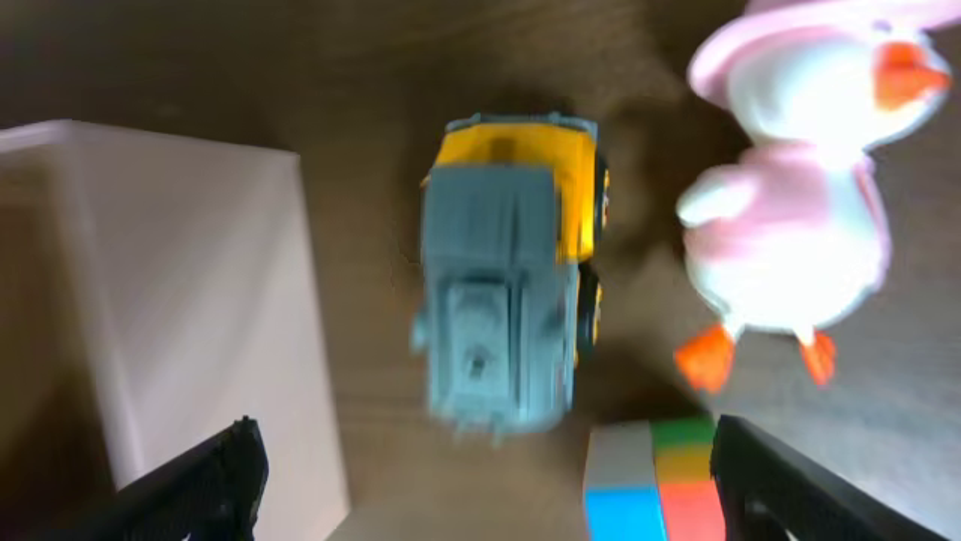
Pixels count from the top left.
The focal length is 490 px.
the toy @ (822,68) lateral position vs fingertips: right 91 mm
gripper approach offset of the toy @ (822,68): 67 mm
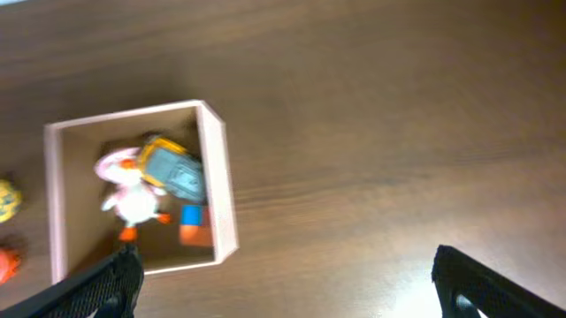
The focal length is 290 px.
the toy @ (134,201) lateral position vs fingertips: left 194 mm
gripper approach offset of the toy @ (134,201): 246 mm
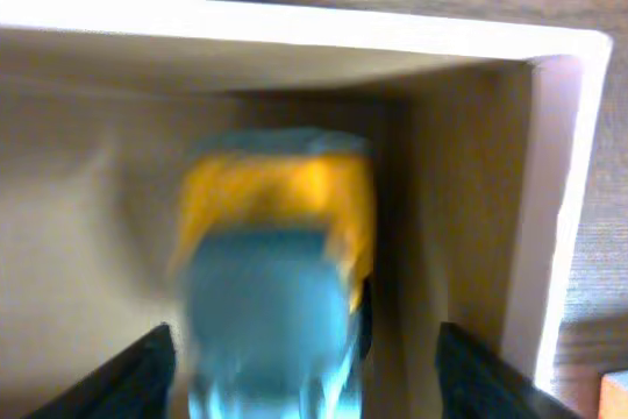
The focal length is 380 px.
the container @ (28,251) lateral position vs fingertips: left 112 mm
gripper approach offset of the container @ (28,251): 62 mm
